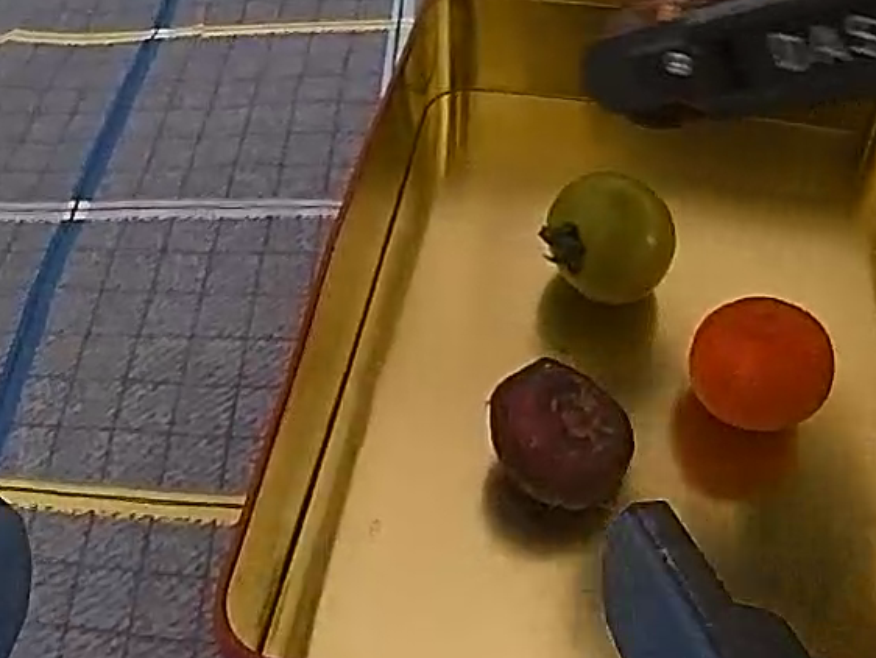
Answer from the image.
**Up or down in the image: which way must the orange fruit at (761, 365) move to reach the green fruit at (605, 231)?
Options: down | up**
up

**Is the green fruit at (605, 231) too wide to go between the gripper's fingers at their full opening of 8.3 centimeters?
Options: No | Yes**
No

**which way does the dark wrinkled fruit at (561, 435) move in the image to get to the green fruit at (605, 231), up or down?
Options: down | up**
up

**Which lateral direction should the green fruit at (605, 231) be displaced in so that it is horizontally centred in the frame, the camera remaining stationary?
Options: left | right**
left

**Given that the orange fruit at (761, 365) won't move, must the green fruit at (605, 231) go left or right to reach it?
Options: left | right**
right

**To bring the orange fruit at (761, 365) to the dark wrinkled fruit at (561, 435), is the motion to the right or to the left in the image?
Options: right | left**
left

